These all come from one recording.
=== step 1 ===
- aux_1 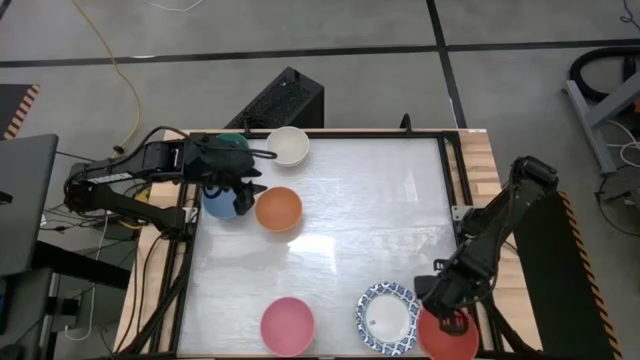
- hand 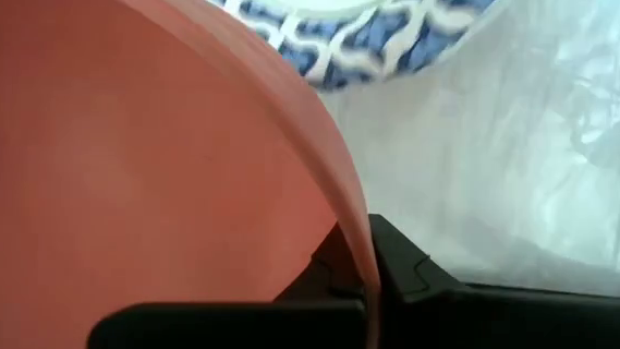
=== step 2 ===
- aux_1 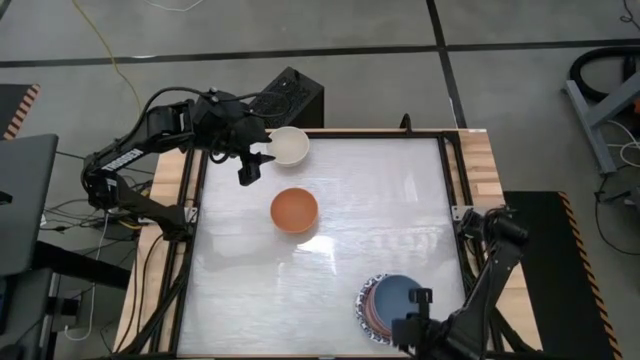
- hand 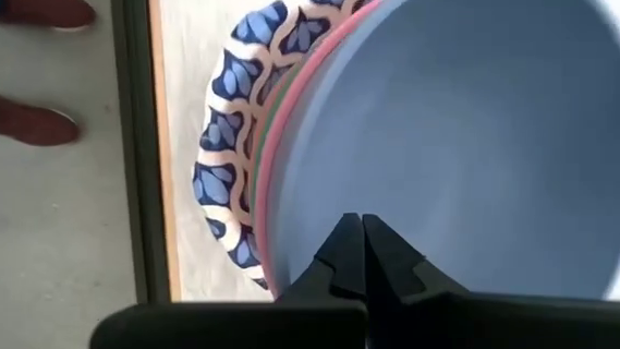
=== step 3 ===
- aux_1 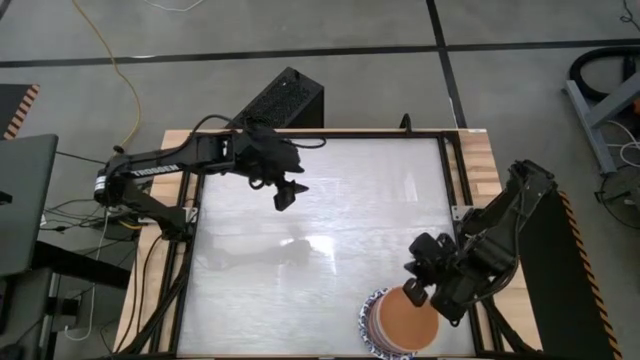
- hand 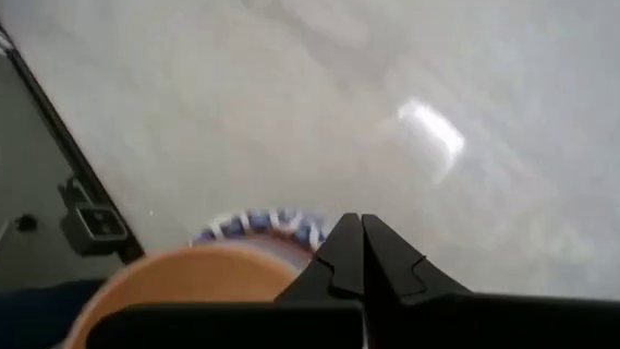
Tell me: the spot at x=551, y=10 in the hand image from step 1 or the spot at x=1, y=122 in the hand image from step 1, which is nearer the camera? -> the spot at x=1, y=122 in the hand image from step 1
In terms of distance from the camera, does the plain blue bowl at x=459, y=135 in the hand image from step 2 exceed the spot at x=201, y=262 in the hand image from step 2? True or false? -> false
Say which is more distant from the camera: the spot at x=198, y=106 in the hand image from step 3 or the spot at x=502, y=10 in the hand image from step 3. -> the spot at x=198, y=106 in the hand image from step 3
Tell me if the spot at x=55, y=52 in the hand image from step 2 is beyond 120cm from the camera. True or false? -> false
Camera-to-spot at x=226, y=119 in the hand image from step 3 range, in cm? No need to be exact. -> 37cm
